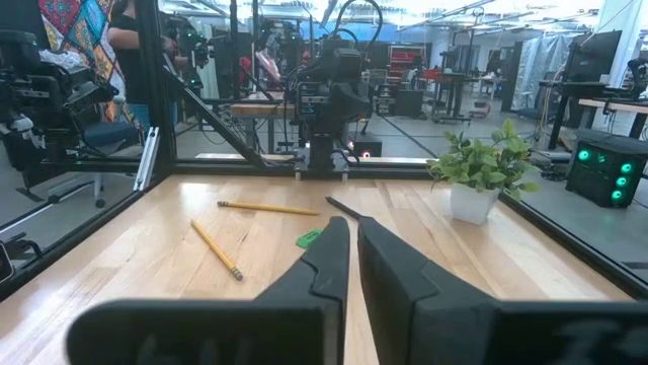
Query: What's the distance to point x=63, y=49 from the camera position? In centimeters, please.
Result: 282.1 cm.
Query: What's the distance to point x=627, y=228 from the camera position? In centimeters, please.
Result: 239.7 cm.
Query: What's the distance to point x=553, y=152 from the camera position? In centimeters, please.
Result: 380.9 cm.
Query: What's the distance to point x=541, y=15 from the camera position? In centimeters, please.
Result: 447.0 cm.
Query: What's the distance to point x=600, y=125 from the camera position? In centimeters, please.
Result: 342.3 cm.
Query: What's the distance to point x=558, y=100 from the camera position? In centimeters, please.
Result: 391.2 cm.
